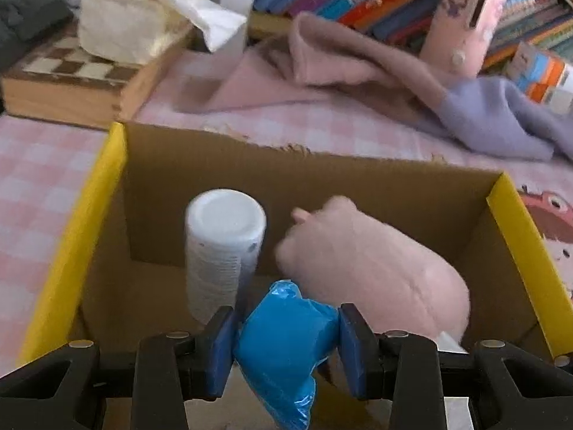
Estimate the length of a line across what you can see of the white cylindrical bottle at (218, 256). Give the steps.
Real size ≈ 3.2 cm
Edge pixels: (185, 256), (258, 256)
Size in the image = 258 − 185 = 73 px
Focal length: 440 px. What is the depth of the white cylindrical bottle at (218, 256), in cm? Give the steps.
Distance = focal length × real size ÷ size in the image = 440 × 3.2 ÷ 73 = 19.3 cm
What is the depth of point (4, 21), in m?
0.455
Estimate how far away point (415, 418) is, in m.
0.066
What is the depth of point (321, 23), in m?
0.486
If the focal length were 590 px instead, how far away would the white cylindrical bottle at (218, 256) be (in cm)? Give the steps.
Distance = focal length × real size ÷ size in the image = 590 × 3.2 ÷ 73 = 25.9 cm
